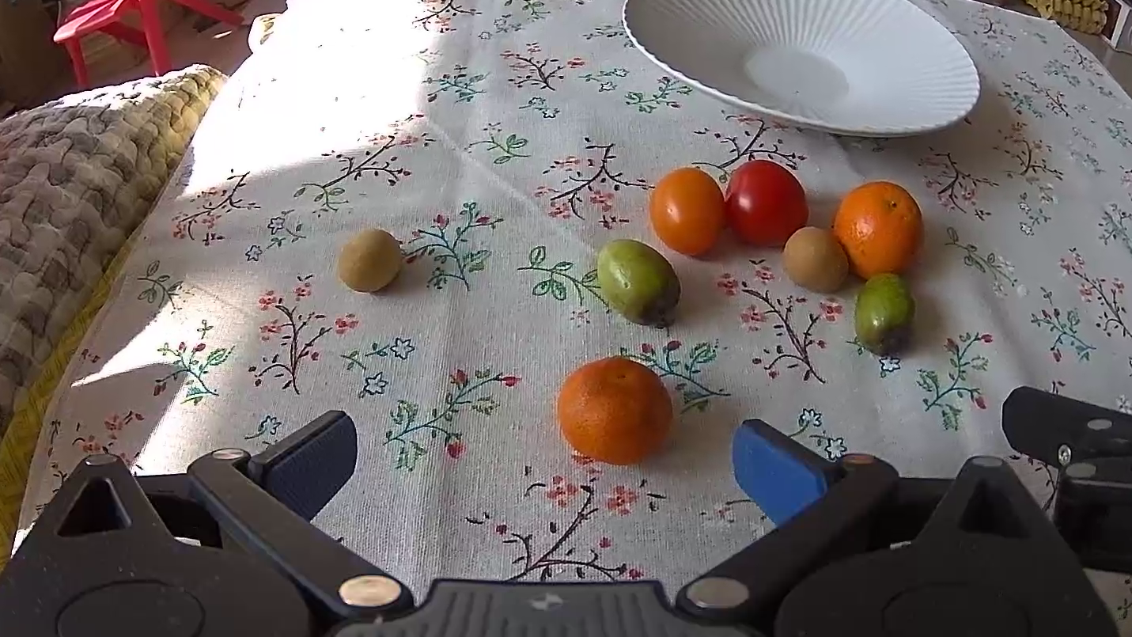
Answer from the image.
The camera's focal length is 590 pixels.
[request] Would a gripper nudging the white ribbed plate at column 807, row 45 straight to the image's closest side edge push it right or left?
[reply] Right
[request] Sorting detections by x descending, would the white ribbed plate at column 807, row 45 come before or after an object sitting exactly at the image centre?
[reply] Before
